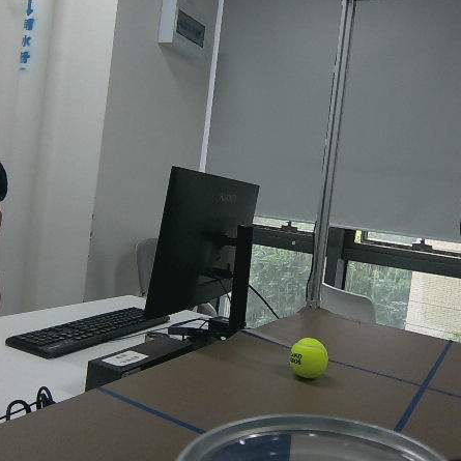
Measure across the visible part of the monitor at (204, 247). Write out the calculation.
Actual size ≈ 30.9 cm
Opposite edges: (196, 304), (215, 175)
Size in pixels = sqrt((215 - 196)^2 + (304 - 175)^2) = 130 px
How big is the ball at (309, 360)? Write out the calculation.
Actual size ≈ 6.9 cm
Opposite edges: (309, 338), (309, 378)
Size in pixels = 378 - 338 = 40 px
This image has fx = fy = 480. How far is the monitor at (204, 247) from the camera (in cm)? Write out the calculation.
Depth = focal length * actual size / size in pixels = 480 * 30.9 / 130 = 114.1 cm
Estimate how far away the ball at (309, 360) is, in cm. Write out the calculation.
Depth = focal length * actual size / size in pixels = 480 * 6.9 / 40 = 82.8 cm
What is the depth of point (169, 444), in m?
0.57
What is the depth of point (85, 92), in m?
2.27
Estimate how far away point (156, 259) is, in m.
0.96
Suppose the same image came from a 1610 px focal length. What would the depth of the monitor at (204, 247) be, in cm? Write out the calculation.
Depth = focal length * actual size / size in pixels = 1610 * 30.9 / 130 = 382.7 cm
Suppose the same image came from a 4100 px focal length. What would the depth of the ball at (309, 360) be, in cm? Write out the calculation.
Depth = focal length * actual size / size in pixels = 4100 * 6.9 / 40 = 707.2 cm
